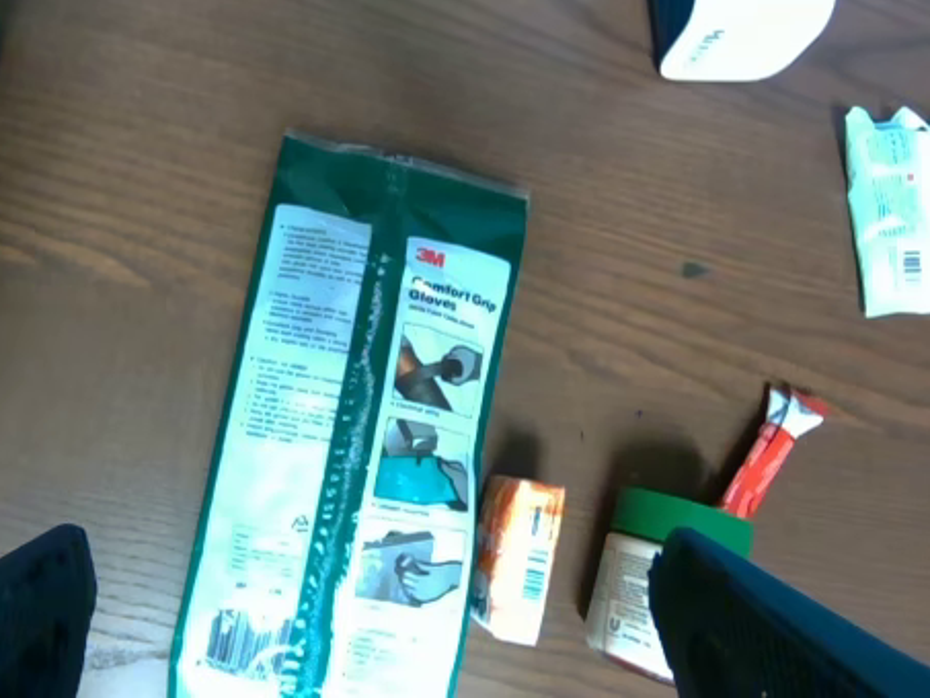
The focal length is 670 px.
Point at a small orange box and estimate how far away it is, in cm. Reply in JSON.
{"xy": [520, 522], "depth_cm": 32.1}
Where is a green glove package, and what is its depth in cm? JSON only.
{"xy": [325, 604], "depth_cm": 31.1}
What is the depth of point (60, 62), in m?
0.380
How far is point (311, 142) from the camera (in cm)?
35.4
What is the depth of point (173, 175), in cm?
37.8
